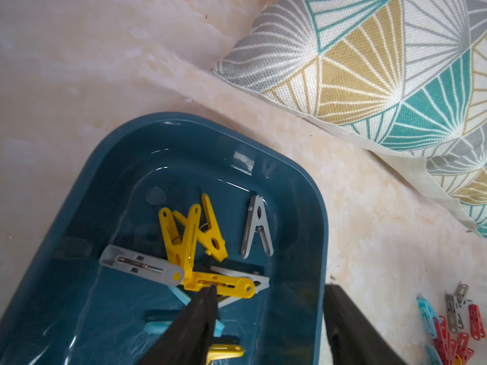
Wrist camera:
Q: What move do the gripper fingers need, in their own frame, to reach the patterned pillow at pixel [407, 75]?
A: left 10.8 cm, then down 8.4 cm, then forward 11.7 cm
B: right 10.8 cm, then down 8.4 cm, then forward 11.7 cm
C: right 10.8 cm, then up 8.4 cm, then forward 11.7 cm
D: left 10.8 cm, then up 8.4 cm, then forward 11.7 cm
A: C
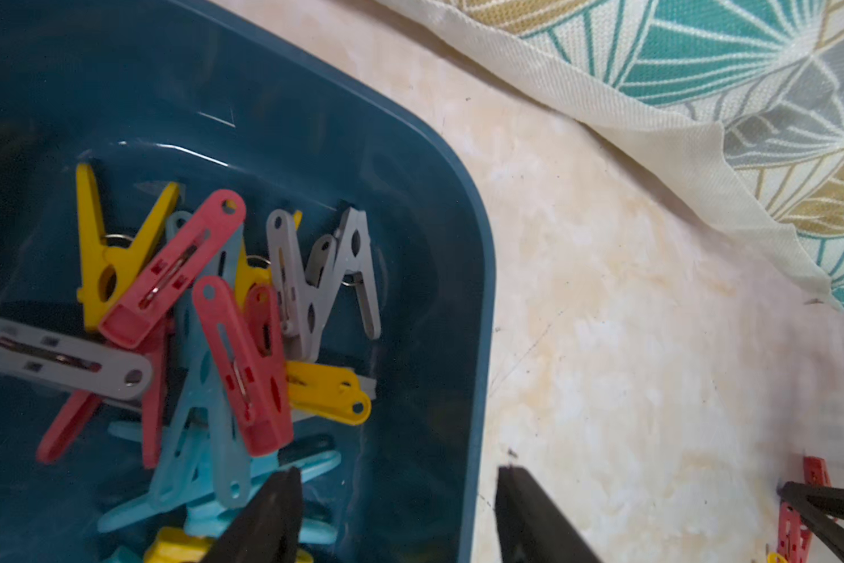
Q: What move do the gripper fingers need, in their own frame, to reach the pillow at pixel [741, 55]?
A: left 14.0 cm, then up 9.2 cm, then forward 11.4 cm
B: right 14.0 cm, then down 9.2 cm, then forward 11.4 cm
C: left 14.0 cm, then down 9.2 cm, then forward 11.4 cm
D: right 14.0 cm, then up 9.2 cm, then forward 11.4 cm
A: D
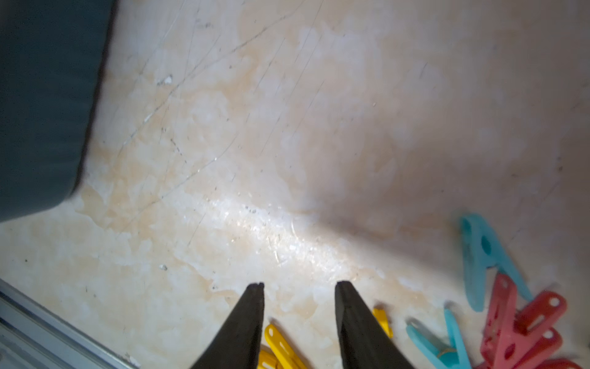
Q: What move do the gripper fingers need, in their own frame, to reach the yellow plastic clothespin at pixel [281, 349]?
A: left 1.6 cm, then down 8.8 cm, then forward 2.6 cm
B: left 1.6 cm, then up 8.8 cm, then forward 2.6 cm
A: A
